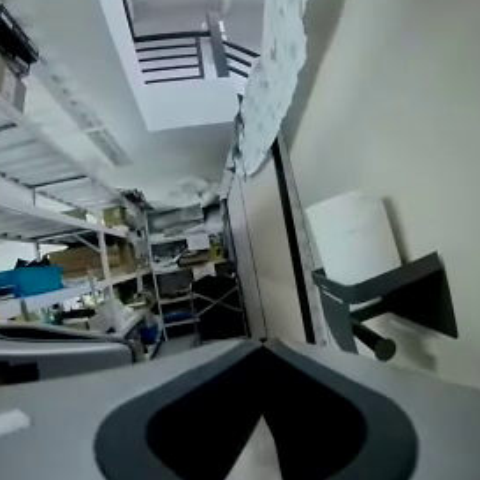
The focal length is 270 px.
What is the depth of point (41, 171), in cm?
156.0
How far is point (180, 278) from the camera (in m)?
3.518
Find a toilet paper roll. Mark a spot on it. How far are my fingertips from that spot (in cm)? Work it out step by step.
Where the fingertips would meet: pixel (255, 336), depth ≈ 10.7 cm
Toilet paper roll: pixel (350, 229), depth ≈ 29.3 cm
Ahead = object depth - fingertip depth = 29.3 - 10.7 = 18.6 cm
Right of the fingertips ≈ 9.6 cm
Down from the fingertips ≈ -3.2 cm
Straight-line distance = sqrt(ahead^2 + right^2 + down^2) = sqrt(18.6^2 + 9.6^2 + (-3.2)^2) = 21.2 cm
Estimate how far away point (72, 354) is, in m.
0.112
